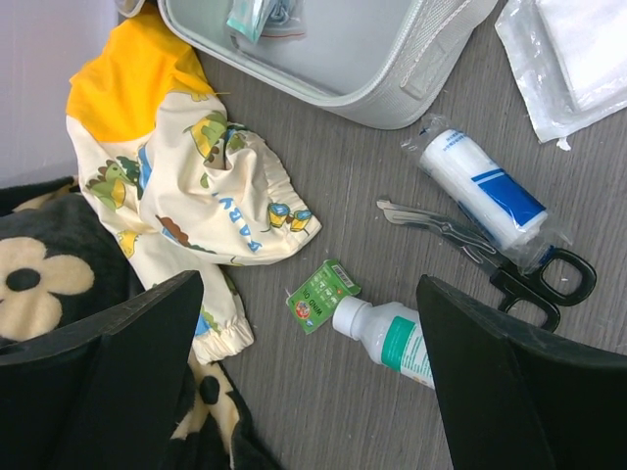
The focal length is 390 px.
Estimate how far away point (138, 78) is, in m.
0.381
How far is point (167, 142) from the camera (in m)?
0.319
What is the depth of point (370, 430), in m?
0.316
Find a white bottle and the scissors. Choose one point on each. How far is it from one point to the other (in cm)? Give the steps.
White bottle: pixel (388, 330), depth ≈ 25.5 cm
Scissors: pixel (519, 286), depth ≈ 24.3 cm
Gap in the image plane ≈ 8.7 cm
Depth gap = 25.5 − 24.3 = 1.2 cm
Distance = √(gap in the image plane² + depth gap²) = √(8.7² + 1.2²) = 8.8 cm
